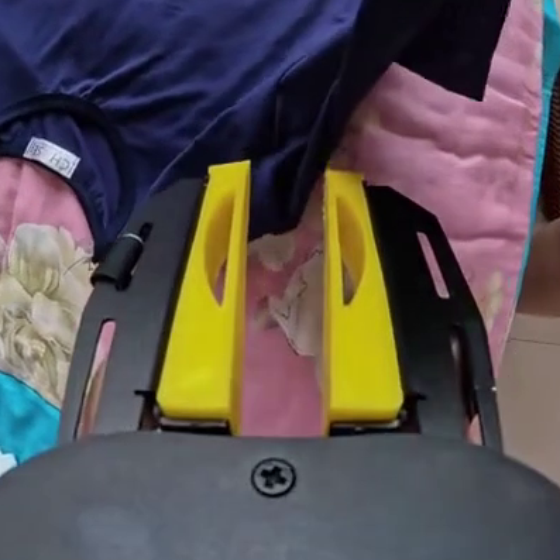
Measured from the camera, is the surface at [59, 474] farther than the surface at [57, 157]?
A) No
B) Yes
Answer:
A
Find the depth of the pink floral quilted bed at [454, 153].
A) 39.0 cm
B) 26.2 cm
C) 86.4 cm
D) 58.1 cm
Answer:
B
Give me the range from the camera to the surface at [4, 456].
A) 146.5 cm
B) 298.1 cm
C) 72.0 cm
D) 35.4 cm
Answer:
D
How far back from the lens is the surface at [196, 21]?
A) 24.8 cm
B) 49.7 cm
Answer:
A
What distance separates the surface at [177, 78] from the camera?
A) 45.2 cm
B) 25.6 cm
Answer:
B
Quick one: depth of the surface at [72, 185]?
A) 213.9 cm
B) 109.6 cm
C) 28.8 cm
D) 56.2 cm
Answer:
C
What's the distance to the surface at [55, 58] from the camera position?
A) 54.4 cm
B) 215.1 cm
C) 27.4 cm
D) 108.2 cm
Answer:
C
